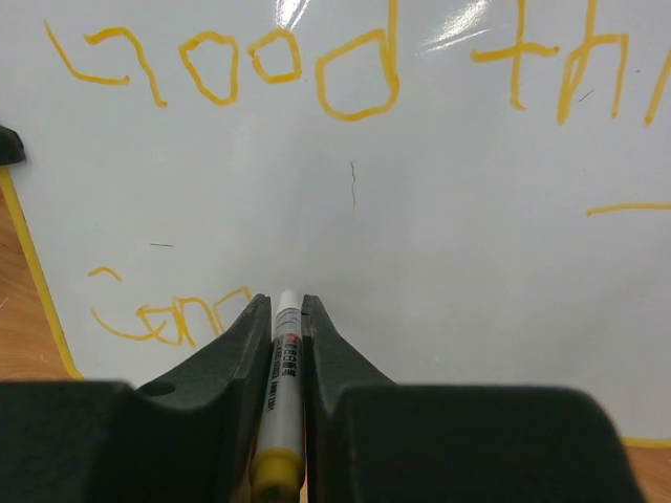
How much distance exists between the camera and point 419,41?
0.155 meters

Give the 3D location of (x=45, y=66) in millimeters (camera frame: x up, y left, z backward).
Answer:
(72, 113, -166)

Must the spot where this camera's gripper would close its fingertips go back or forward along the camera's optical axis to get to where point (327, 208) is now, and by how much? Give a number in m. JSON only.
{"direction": "forward", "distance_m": 0.040}

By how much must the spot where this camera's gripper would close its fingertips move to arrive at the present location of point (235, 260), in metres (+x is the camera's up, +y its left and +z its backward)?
(0.014, 0.030, -0.056)

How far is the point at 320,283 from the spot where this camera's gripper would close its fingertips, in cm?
6.0

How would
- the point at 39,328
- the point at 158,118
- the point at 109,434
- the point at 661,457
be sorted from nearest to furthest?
the point at 109,434 < the point at 158,118 < the point at 661,457 < the point at 39,328

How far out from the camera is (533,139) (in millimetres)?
170

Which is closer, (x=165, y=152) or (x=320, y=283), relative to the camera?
(x=165, y=152)

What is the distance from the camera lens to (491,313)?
0.210 meters

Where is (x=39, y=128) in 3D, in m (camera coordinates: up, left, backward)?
(0.051, 0.123, -0.178)

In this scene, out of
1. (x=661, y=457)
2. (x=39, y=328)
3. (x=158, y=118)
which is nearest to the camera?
(x=158, y=118)

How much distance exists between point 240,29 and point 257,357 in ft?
0.388

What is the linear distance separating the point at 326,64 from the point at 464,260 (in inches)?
3.88

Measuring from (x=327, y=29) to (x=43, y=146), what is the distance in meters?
0.128

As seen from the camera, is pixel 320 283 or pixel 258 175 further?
pixel 320 283

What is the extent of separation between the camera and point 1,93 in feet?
0.563

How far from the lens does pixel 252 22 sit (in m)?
0.155

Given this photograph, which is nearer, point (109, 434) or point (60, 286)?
point (109, 434)

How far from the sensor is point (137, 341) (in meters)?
0.233

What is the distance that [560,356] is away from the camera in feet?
0.720

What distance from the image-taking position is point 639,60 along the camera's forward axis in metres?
0.154

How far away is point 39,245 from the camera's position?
0.679ft

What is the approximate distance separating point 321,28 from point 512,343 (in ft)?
0.529

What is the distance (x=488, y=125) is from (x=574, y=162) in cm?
3.6

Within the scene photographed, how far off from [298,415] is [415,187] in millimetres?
115

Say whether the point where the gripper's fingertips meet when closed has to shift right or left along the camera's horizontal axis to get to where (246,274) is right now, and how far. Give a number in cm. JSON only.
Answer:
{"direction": "left", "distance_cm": 2.6}

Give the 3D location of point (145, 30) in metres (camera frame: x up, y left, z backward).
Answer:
(0.081, 0.069, -0.158)
